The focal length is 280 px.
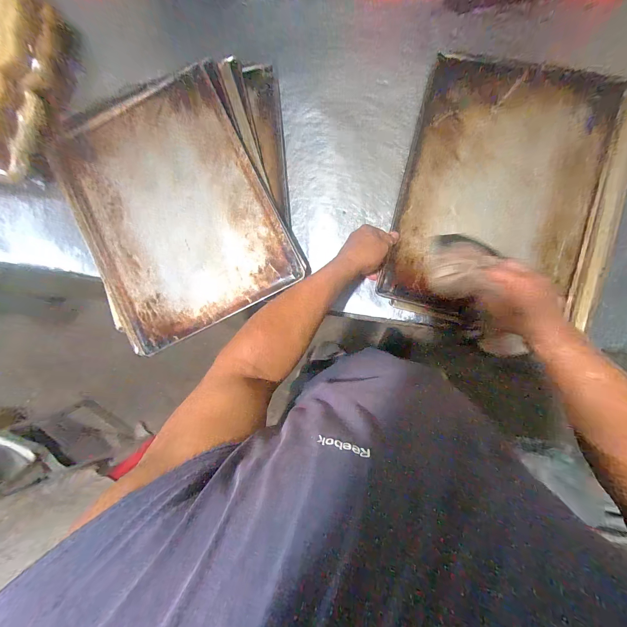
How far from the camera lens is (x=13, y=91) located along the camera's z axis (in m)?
0.51

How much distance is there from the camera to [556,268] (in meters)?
0.47

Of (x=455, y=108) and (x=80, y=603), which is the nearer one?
(x=80, y=603)

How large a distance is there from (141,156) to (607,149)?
2.722 ft

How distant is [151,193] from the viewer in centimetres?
52.6

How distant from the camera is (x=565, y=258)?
1.565 ft

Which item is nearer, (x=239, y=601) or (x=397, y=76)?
(x=239, y=601)

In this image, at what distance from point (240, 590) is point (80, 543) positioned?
0.301ft

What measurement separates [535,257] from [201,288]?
59.3cm

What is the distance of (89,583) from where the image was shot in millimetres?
131

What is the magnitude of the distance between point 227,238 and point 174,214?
0.12 metres

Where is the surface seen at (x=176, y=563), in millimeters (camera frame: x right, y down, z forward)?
(-68, 124, 136)

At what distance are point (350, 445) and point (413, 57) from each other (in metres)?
0.67

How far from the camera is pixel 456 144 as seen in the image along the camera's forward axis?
0.49m

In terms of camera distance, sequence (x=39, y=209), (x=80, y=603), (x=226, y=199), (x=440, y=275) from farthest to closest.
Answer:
(x=39, y=209) > (x=226, y=199) > (x=440, y=275) > (x=80, y=603)

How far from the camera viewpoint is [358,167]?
523mm

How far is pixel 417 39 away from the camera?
50.9 cm

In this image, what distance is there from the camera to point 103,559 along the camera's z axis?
0.14 metres

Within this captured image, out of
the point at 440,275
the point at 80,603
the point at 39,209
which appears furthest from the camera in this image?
the point at 39,209

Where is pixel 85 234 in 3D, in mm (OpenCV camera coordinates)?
(-431, -150, 522)

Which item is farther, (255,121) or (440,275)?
(255,121)

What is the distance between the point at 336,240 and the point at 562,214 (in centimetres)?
39.3

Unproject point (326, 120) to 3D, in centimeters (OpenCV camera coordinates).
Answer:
(2.4, -37.0, 52.9)
